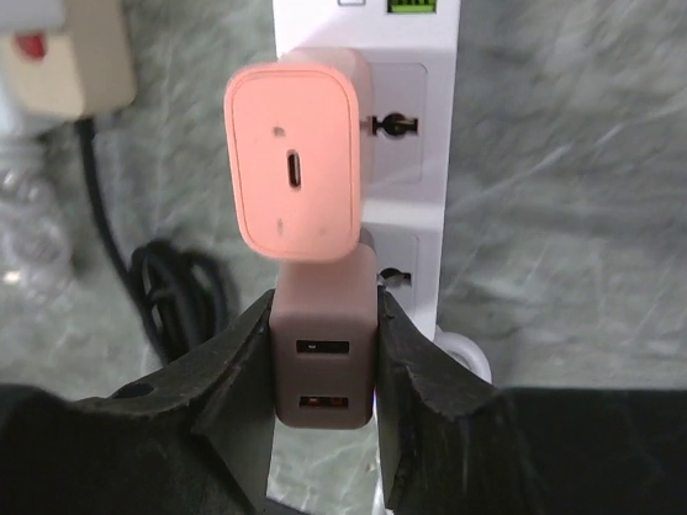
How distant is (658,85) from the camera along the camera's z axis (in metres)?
0.14

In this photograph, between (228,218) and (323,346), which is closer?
(323,346)

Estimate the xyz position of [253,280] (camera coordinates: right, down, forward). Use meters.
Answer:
(-0.046, 0.011, 0.246)

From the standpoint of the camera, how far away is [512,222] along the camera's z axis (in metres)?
0.17

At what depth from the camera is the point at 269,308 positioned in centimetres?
12.2

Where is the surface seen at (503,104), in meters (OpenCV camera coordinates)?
(0.052, -0.050, 0.155)

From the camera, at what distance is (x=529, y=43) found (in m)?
0.14

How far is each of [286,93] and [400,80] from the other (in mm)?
46

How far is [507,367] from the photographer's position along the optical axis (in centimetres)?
20.5

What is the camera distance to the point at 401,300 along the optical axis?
6.22 inches

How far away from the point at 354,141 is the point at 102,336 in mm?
310

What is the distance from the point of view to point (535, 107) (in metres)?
0.15

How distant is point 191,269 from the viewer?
24.8 centimetres

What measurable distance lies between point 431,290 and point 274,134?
0.267 feet

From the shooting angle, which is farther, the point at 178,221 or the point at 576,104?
the point at 178,221

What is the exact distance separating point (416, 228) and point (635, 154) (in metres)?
0.07

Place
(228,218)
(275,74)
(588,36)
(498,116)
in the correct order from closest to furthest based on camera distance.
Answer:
1. (275,74)
2. (588,36)
3. (498,116)
4. (228,218)

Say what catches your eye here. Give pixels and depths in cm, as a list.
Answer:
- pink plug (295, 178): 10.2 cm
- brown two-port USB plug (324, 348): 11.5 cm
